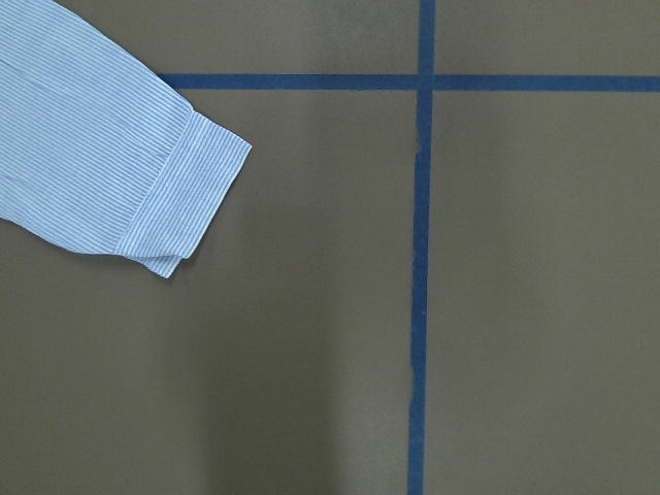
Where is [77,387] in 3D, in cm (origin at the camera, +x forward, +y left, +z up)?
(32.0, 17.0, -9.5)

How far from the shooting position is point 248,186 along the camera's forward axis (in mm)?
312

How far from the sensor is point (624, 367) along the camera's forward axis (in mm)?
297

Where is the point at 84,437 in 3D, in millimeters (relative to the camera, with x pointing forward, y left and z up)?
(320, 166, -129)

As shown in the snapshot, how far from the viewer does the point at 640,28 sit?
295mm

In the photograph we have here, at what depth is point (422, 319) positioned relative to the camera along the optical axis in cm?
30.5

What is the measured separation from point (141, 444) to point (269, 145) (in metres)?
0.216

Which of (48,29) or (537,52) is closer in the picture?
(537,52)

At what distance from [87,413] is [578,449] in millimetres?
320

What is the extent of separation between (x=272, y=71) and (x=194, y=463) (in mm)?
262

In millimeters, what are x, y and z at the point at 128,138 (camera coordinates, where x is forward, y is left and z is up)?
(316, 134, 71)

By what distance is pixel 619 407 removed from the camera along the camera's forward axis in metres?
0.297

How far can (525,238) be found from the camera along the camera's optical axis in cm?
30.1

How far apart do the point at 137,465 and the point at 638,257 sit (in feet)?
1.147

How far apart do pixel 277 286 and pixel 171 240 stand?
0.075 metres

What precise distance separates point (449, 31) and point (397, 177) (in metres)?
0.098

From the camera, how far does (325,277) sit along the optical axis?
30.9 centimetres

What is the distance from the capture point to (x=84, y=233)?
31.6 centimetres

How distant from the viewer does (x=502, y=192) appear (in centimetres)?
30.1

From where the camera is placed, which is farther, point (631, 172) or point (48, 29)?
point (48, 29)
